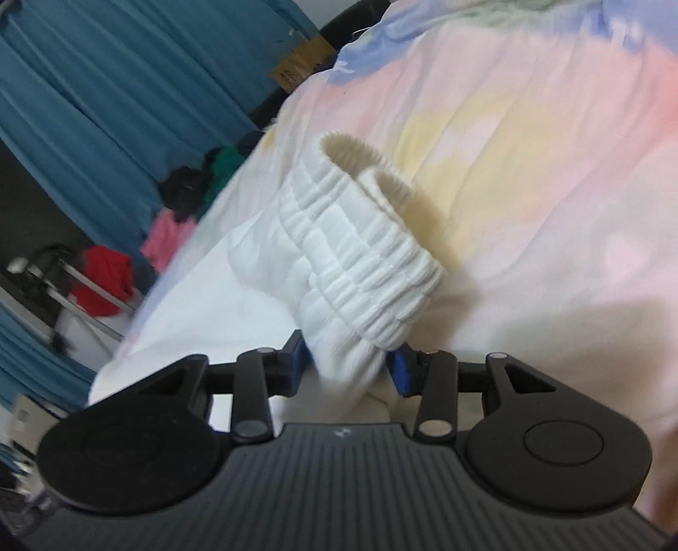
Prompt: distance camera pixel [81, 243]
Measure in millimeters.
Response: 1213 mm.

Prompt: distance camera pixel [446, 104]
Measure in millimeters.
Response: 255 mm.

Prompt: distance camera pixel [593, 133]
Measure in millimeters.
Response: 134 mm.

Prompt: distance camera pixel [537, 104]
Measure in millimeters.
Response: 177 mm.

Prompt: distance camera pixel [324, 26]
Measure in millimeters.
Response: 1242 mm.

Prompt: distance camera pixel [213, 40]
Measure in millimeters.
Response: 1266 mm.

